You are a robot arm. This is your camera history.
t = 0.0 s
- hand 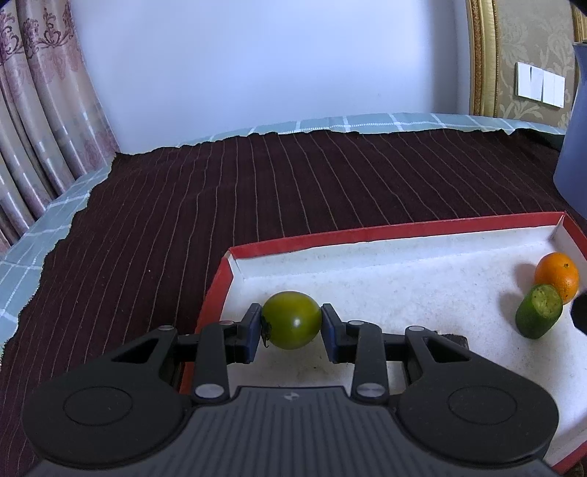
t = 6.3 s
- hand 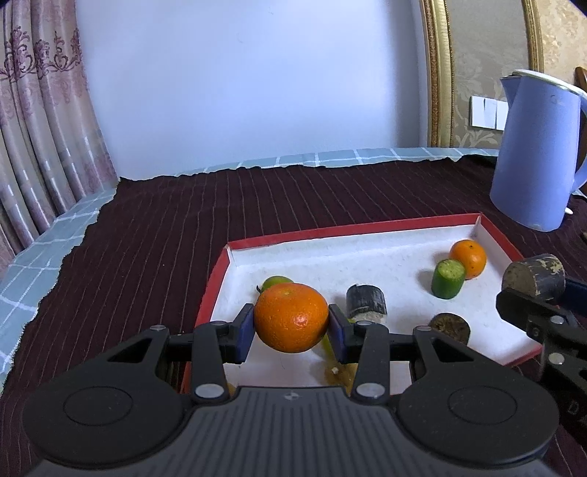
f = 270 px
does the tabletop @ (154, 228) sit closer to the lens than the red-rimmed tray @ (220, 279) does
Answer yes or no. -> no
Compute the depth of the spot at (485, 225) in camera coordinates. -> about 0.276 m
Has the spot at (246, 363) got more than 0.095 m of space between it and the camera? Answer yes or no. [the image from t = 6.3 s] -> yes
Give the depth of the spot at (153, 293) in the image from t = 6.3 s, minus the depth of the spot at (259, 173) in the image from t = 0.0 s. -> -0.059 m
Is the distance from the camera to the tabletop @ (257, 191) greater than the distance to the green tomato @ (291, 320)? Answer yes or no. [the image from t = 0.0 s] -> yes
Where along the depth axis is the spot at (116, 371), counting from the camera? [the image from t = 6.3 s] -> about 0.060 m
